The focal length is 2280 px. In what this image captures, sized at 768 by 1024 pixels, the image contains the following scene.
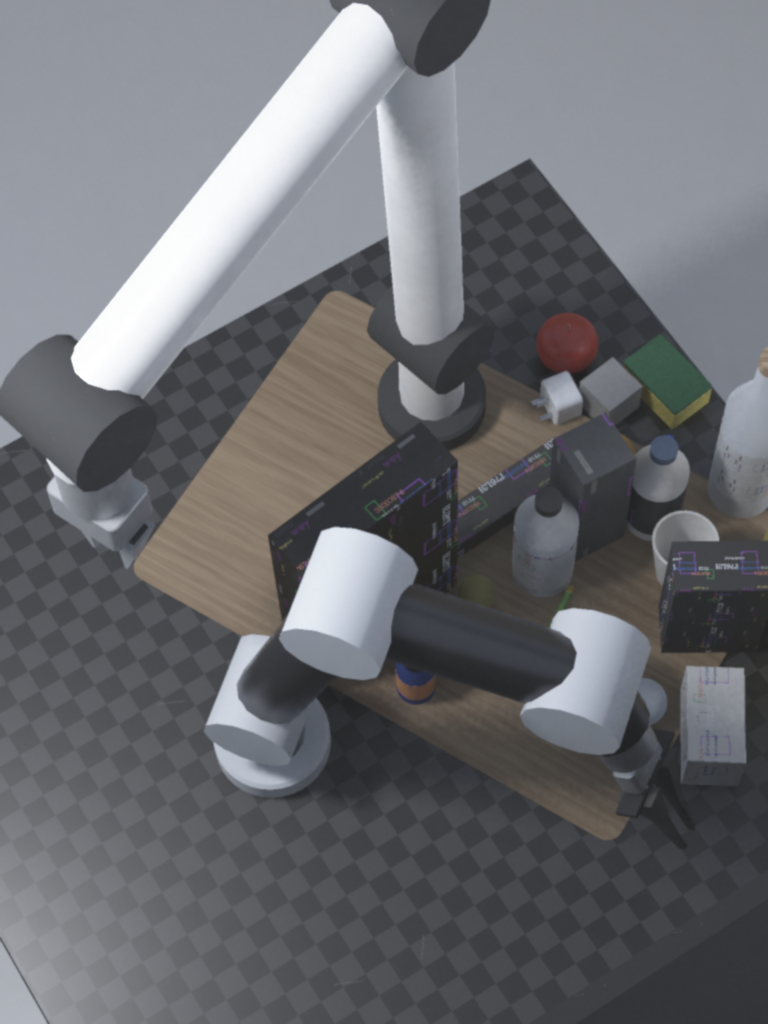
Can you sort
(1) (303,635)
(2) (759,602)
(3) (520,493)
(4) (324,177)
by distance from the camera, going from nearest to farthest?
(1) (303,635)
(2) (759,602)
(3) (520,493)
(4) (324,177)

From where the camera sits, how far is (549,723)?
212.4 cm

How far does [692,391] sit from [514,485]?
238 mm

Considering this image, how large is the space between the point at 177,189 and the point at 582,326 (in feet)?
3.65

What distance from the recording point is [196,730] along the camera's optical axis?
8.235 feet

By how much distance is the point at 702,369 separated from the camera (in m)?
3.41

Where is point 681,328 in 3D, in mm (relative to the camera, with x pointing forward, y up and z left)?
(3437, 276, -448)

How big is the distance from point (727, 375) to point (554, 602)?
94.5cm

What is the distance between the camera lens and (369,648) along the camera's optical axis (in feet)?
6.62

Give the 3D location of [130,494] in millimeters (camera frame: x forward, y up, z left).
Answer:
(2131, 16, 237)

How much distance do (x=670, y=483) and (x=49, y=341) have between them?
2.576 feet

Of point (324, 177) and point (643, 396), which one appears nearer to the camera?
point (643, 396)

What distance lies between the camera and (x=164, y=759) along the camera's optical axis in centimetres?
249.6

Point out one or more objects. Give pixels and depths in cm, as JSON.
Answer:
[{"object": "cube", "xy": [610, 392], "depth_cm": 262.2}]

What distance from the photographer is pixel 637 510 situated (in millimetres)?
2544

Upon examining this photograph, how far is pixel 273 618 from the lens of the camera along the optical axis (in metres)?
2.56

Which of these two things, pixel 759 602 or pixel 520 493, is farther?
pixel 520 493

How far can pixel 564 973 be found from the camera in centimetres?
238.2
